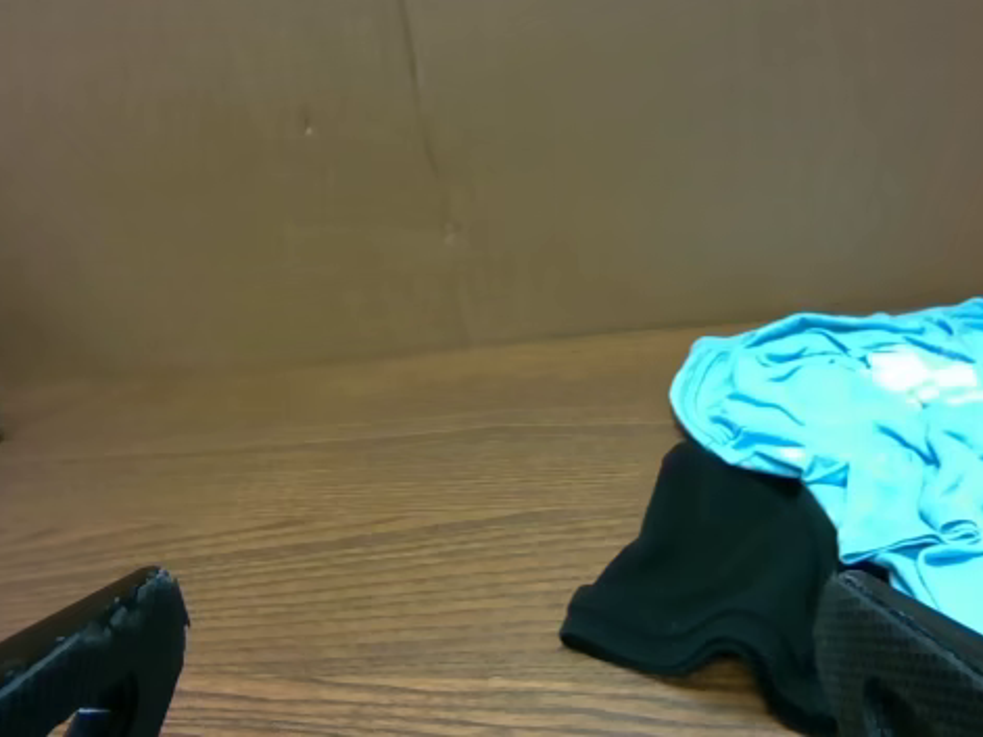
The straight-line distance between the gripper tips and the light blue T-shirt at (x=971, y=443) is 362 millimeters.
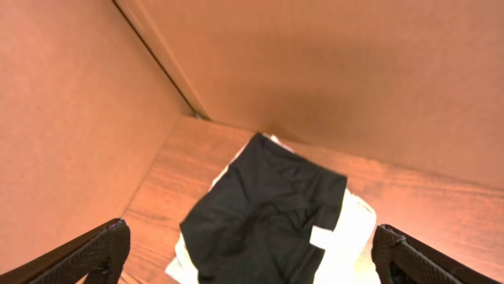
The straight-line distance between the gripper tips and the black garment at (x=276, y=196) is 340 millimeters.
